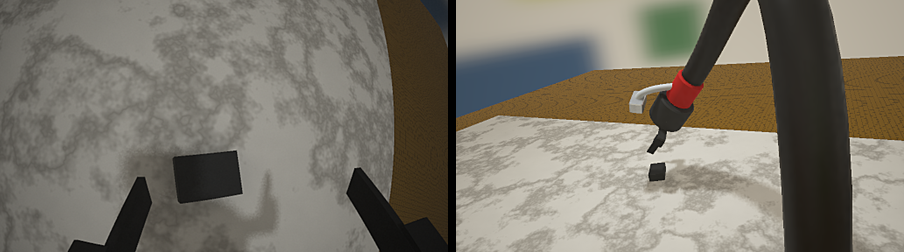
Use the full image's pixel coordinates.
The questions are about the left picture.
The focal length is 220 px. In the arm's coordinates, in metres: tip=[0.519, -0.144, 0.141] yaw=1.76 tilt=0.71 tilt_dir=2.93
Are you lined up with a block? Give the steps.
Block: pixel (206, 176)
Where the gripper would land, going straight down: (208, 184)
Error right in the image ≈ -0.001 m
Error up in the image ≈ 0.006 m
Image right, in the arm's axes = (cos(yaw), sin(yaw)) = (cos(1.76), sin(1.76)) = (-0.188, 0.982)
Image up, in the arm's axes = (-sin(yaw), cos(yaw)) = (-0.982, -0.188)
Move = error right * image right + error up * image up = -0.001 * (-0.188, 0.982) + 0.006 * (-0.982, -0.188) = (-0.006, -0.002) m
Goal = tip + move = (0.519, -0.144) + (-0.006, -0.002) = (0.513, -0.146) m
Distance to move = sqrt((-0.006)^2 + (-0.002)^2) = 0.006 m
Lined up (within 0.02 m)? 0.006 < 0.02, so yes
